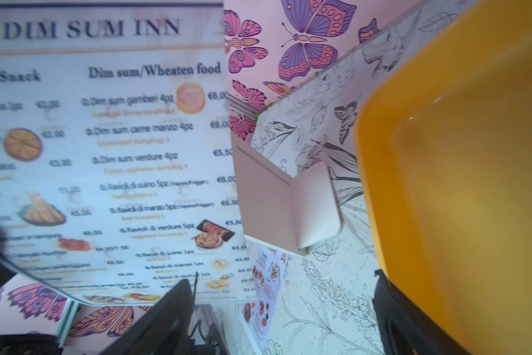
Operator: Does hugging the left side of the frame give less or more clearance from the yellow tray at pixel (464, 126) than hugging the right side?
Robot: more
Operator: If the left side of the image is trimmed away right up to the gripper, is the Dim Sum Inn menu at pixel (120, 216) removed?
Robot: yes
Operator: If the arm jogs its gripper a bit to the right in the camera image, does that move it away from or toward the Dim Sum Inn menu at pixel (120, 216)?
Robot: away from
